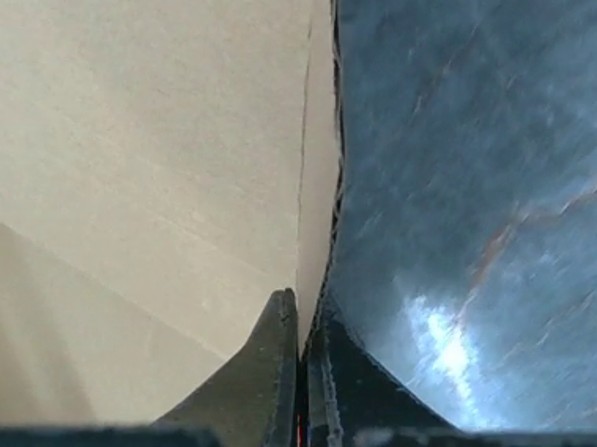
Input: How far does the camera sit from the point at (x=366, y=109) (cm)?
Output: 27 cm.
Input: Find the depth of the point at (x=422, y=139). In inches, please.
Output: 10 in.
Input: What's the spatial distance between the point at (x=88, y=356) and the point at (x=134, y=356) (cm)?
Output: 3 cm.
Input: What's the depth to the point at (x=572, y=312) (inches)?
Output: 10 in.
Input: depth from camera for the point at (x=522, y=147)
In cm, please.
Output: 25 cm.
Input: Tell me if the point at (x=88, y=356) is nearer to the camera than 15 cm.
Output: No.
